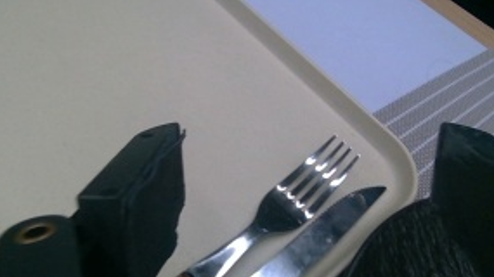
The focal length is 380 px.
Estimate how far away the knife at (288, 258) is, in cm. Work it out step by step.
Physical span: about 1.4 cm
Endpoints: (281, 250), (302, 273)
Span in pixels = sqrt((302 - 281)^2 + (273 - 250)^2) = 31 px
Depth = focal length * physical span / span in pixels = 380 * 1.4 / 31 = 17.2 cm
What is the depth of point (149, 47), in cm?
24.4
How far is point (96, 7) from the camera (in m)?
0.26
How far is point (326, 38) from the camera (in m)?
0.31
